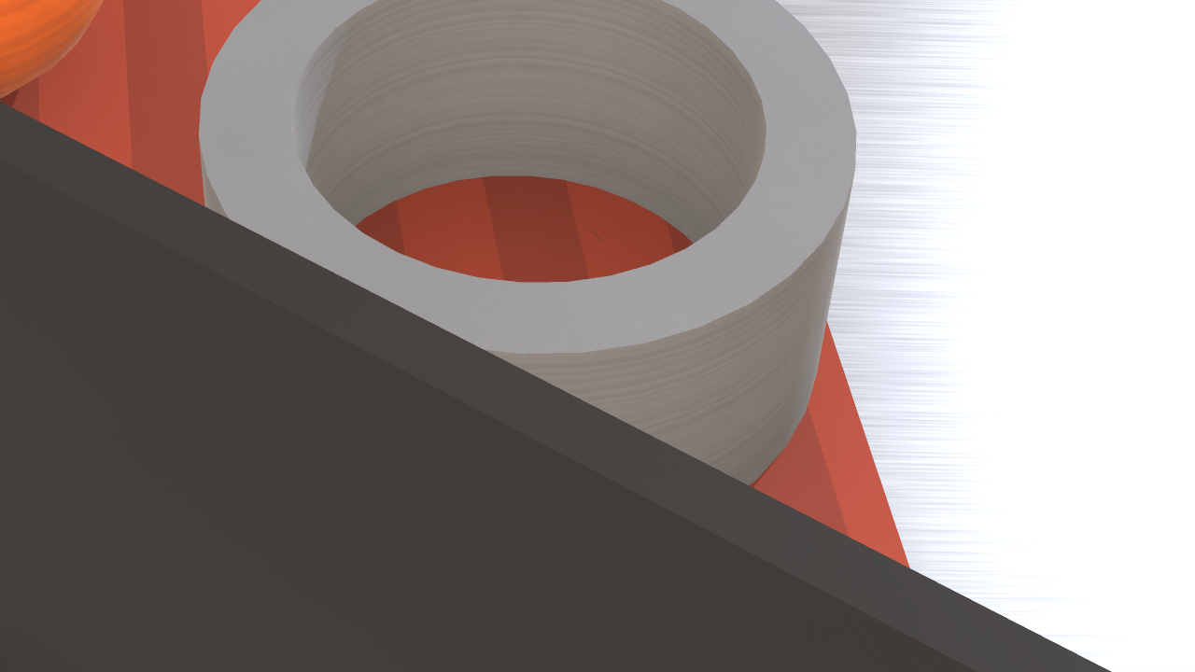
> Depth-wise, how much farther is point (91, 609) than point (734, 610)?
3.2 in
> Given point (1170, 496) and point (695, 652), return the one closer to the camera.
point (695, 652)
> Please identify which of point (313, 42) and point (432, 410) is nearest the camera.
point (432, 410)
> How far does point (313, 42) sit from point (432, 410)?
6.2 in
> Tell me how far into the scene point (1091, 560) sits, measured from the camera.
14.8 in
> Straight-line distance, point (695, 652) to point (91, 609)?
4.2 in
